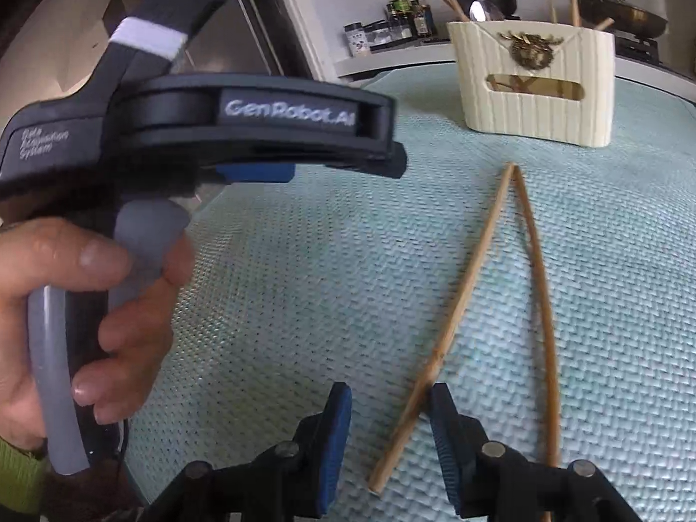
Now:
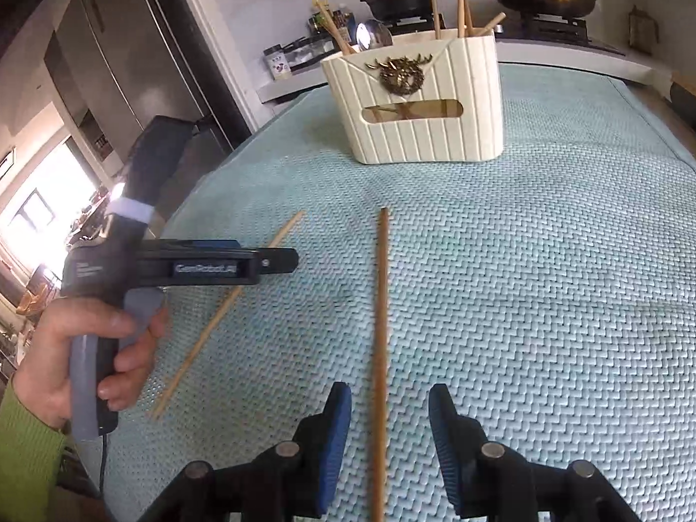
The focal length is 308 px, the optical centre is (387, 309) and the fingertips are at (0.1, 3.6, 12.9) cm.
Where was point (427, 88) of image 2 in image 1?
[554, 67]
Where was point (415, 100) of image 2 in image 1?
[541, 77]
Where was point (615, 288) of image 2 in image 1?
out of view
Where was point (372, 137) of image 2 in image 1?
[492, 105]
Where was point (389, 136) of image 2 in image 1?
[509, 106]
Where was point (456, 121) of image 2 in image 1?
[576, 103]
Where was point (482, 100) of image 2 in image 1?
[602, 89]
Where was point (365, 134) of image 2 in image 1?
[485, 101]
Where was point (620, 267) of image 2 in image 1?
out of view
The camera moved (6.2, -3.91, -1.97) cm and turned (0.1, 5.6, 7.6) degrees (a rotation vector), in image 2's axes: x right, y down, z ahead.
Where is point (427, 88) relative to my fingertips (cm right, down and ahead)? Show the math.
Same point in image 1: (554, 67)
Lens distortion: too large to triangulate
Depth ≈ 19.6 cm
Right of the camera ≈ 3.2 cm
Down from the camera ≈ -17.5 cm
Offset = (right, down, depth) - fingertips = (3.2, -17.5, 19.6) - (0.1, 3.6, 12.9) = (3.1, -21.1, 6.7) cm
Between the fingers? no
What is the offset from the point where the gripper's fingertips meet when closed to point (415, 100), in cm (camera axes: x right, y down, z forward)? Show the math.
Same point in image 1: (541, 77)
Lens distortion: too large to triangulate
Depth ≈ 20.9 cm
Right of the camera ≈ 2.3 cm
Down from the camera ≈ -17.1 cm
Offset = (right, down, depth) - fingertips = (2.3, -17.1, 20.9) - (0.1, 3.6, 12.9) = (2.2, -20.7, 8.0) cm
Between the fingers? no
